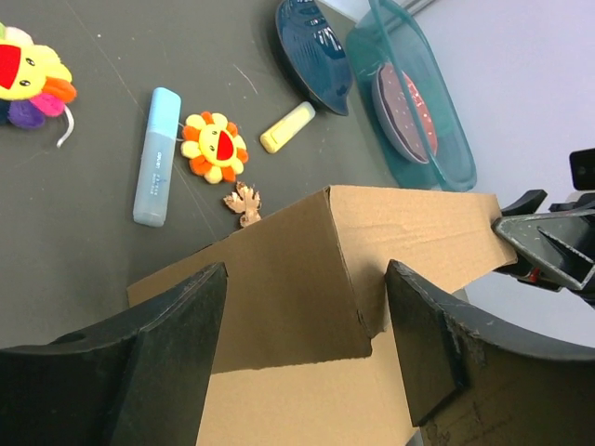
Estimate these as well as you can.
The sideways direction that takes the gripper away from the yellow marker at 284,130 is right.
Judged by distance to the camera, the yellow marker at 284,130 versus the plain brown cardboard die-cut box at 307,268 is farther.
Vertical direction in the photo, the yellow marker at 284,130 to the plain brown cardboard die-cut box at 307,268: down.
